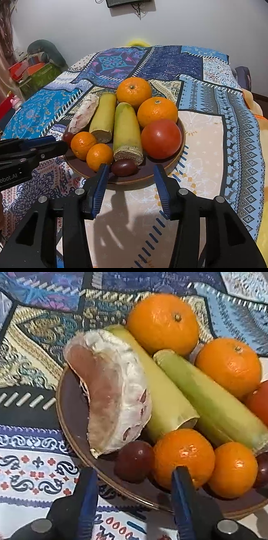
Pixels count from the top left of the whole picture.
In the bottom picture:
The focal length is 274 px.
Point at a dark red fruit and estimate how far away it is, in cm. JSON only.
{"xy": [134, 461], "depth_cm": 14.5}
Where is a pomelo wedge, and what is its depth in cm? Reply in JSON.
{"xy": [111, 394], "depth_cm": 15.9}
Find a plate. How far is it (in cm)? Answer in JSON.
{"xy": [68, 412], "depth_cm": 17.4}
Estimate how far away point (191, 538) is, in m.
0.078
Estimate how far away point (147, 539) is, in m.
0.155
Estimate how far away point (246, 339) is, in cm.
31.5
